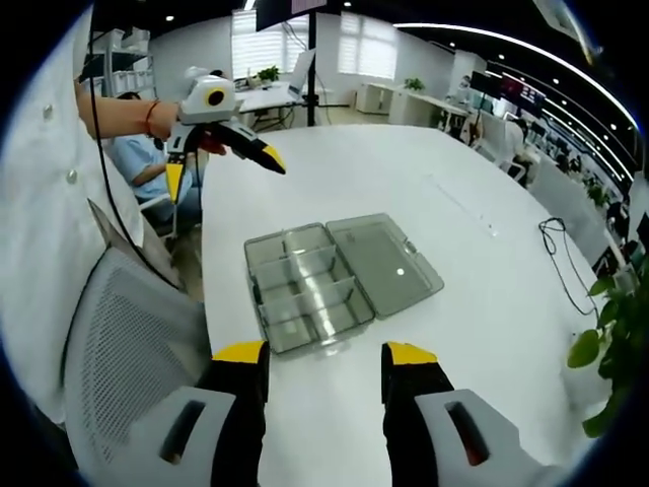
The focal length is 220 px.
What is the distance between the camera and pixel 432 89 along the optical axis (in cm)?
401.6

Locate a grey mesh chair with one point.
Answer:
(131,355)

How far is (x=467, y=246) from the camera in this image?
1.181ft

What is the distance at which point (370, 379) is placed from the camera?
0.683 ft

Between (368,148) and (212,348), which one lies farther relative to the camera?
(368,148)

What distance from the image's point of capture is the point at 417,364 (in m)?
0.078

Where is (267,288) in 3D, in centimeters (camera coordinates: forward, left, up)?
(28.5, 7.9, -5.5)

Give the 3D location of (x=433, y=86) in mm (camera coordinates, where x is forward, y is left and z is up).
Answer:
(3965, -2900, 4317)

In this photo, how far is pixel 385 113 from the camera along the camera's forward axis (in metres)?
4.054

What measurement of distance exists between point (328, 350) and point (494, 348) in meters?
0.251

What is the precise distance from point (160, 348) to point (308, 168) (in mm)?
492

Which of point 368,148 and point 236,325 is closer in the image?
point 236,325

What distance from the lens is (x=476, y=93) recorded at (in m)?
2.148

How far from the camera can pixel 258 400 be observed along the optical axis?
0.064 m

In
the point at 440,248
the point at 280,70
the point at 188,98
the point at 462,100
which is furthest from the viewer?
the point at 280,70

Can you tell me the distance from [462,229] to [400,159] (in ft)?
1.046

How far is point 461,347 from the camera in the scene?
0.227m

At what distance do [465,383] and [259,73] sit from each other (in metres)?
3.533
